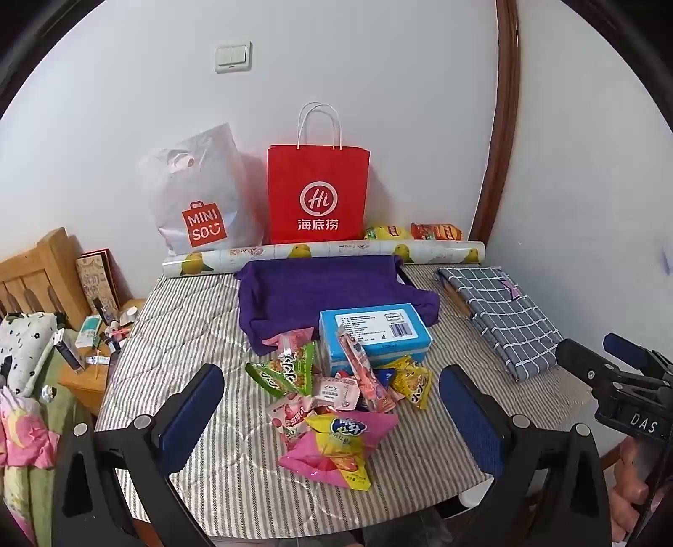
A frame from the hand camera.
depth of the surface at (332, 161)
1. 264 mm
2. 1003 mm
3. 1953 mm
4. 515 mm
4
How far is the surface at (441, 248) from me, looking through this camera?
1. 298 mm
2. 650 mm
2
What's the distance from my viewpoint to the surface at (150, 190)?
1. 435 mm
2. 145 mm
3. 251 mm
1
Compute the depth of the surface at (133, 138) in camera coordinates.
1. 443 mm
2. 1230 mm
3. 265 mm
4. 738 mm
1
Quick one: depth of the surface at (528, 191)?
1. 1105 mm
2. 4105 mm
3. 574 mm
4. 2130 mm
3
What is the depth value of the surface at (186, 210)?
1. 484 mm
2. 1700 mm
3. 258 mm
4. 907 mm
1
